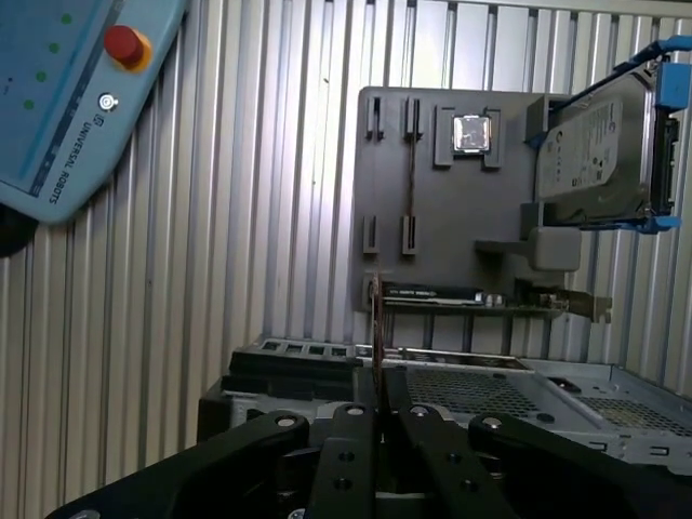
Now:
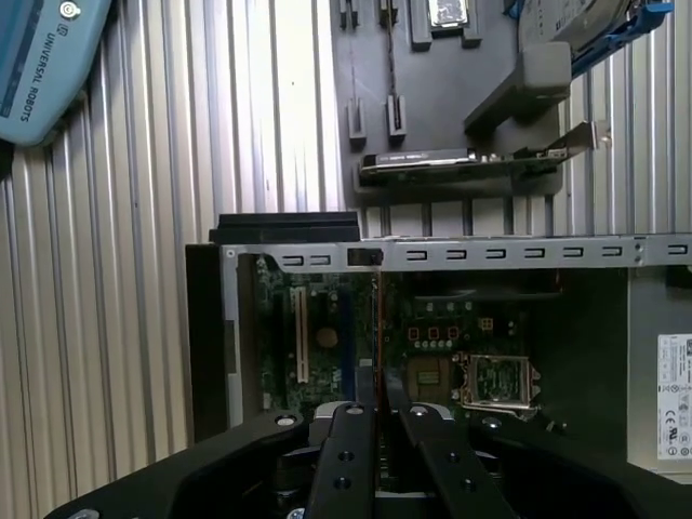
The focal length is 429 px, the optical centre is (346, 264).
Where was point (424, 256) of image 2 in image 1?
hidden
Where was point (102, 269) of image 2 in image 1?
[111, 341]
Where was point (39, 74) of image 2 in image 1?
[72, 159]
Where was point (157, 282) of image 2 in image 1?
[162, 359]
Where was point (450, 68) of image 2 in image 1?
[467, 189]
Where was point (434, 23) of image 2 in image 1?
[456, 147]
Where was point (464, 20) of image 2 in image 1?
[486, 147]
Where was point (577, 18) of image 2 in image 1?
[593, 189]
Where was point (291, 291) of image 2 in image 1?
hidden
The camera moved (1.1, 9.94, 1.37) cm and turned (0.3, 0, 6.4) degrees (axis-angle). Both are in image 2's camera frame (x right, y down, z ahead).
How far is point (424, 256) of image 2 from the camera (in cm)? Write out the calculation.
Match in image 1: hidden, so can't triangulate
Depth by eye ≈ 23.7 cm
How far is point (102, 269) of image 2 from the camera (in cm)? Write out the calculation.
Match in image 1: (111, 341)
Lens distortion: small
With the camera's turn undone = (111, 341) rotated by (-0.3, 0, -6.4) degrees = (121, 369)
Disparity in y = 369 - 269 = 100 px
Pixels from centre = 369 - 264 = 105 px
Depth = (focal length · move down - pixels from centre · move ahead) / disparity = (429 · 9.94 - 105 · 1.37) / 100 = (4264.26 - 143.85) / 100 = 4120.41 / 100 = 41.2 cm
